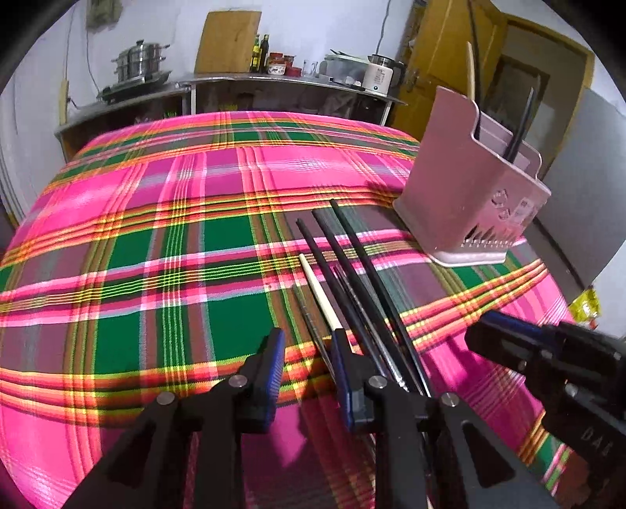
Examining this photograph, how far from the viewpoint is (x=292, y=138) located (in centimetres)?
31.1

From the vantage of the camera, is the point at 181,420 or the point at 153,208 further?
the point at 153,208

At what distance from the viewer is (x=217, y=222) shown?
17.6 centimetres

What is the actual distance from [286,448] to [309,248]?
130 mm

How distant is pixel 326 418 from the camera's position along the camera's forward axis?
4.14 inches

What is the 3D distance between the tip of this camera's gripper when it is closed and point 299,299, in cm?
2.6

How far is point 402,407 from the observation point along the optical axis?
6.4 centimetres

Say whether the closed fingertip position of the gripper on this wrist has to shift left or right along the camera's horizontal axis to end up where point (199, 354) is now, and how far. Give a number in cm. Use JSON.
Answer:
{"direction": "left", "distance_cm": 5.9}

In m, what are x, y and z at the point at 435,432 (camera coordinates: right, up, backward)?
(0.042, -0.053, -0.060)

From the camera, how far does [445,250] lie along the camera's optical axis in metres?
0.189

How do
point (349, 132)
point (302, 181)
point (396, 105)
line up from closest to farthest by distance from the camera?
point (302, 181) < point (349, 132) < point (396, 105)

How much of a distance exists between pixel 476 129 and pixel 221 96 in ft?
4.590

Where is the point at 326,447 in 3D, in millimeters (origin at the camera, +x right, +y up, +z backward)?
(8, -85, -95)

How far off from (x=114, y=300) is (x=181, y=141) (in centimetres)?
26.2

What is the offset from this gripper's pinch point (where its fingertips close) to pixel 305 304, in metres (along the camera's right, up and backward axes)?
(-0.003, 0.016, -0.014)

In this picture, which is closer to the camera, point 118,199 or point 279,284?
point 279,284

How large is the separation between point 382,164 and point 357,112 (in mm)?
1403

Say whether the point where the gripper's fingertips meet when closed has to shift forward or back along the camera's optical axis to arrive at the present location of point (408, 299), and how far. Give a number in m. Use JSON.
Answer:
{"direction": "forward", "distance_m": 0.030}

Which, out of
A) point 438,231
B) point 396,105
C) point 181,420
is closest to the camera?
point 181,420

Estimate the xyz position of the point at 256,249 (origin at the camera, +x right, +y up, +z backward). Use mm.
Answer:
(-38, 17, -165)

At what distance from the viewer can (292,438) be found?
0.096 metres

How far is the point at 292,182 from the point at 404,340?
177 millimetres

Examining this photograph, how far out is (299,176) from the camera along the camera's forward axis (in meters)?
0.236

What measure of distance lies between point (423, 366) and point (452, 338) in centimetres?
3.8

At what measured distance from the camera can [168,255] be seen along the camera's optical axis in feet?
0.485

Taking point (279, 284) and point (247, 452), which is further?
point (279, 284)

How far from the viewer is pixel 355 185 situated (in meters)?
0.244
